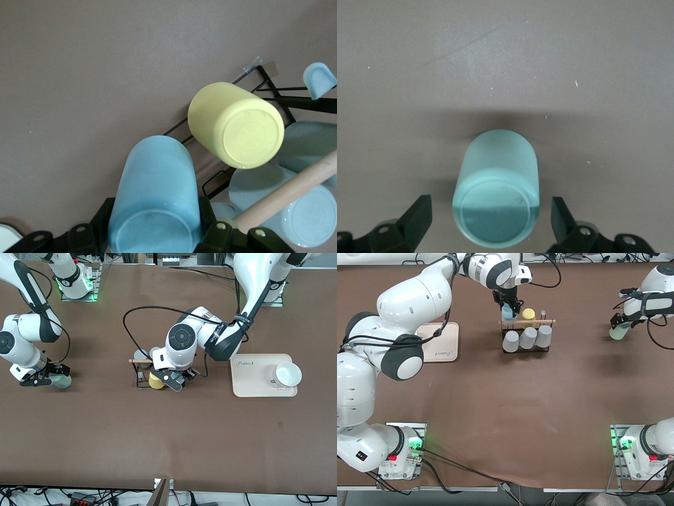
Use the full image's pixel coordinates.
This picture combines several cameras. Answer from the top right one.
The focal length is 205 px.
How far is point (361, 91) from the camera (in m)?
0.194
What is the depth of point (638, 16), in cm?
18.1
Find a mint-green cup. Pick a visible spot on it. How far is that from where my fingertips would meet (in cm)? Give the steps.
Where the fingertips would meet: at (493, 201), depth ≈ 16.4 cm
Mint-green cup: at (497, 188), depth ≈ 12.2 cm
Forward = object depth − fingertip depth = 12.2 − 16.4 = -4.2 cm
Right of the fingertips ≈ 0.5 cm
Down from the fingertips ≈ -2.4 cm
Straight-line distance = √(forward² + right² + down²) = √((-4.2)² + 0.5² + (-2.4)²) = 4.9 cm
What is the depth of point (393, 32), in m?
0.185
